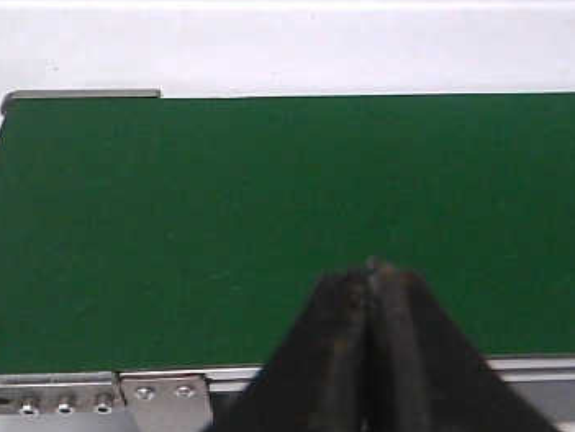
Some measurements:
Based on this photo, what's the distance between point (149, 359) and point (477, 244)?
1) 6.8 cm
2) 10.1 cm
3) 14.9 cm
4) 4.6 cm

3

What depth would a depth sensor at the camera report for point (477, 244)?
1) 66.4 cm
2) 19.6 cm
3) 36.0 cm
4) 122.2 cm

3

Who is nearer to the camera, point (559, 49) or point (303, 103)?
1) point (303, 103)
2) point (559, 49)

1

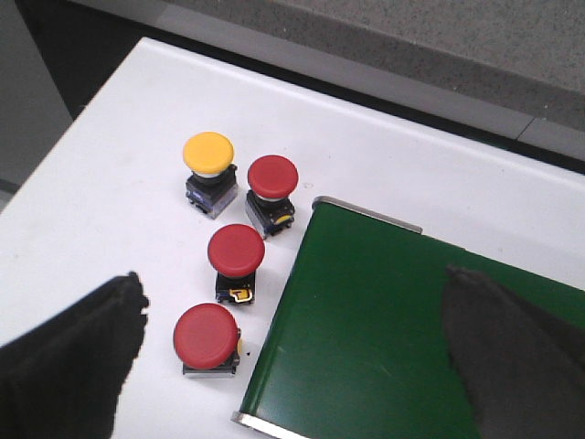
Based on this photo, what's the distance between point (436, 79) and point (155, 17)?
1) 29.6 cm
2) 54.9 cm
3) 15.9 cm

1

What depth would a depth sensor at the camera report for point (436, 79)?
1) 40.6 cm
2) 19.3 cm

1

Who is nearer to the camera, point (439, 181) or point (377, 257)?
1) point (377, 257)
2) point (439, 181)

1

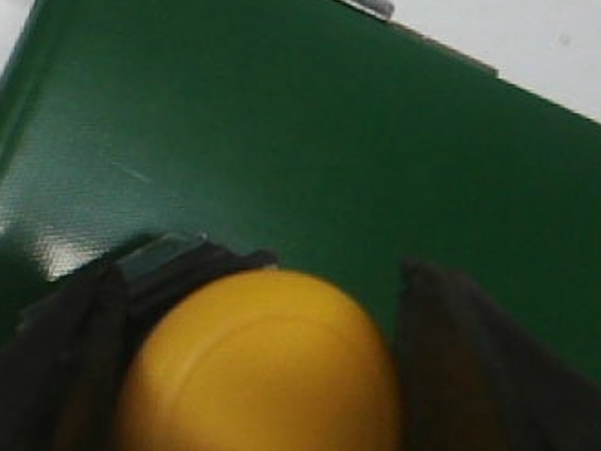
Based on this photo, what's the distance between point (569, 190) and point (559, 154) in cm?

1.0 cm.

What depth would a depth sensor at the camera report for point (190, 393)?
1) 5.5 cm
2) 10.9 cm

2

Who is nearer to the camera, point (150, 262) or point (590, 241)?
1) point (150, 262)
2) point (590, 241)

1

